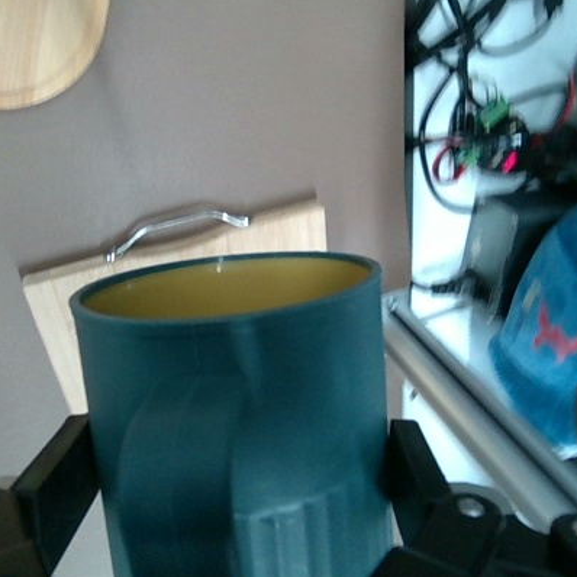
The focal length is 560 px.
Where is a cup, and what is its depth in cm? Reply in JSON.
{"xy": [232, 428], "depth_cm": 10.2}
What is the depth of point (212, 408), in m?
0.104
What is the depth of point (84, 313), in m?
0.123
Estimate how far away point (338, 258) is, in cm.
16.4
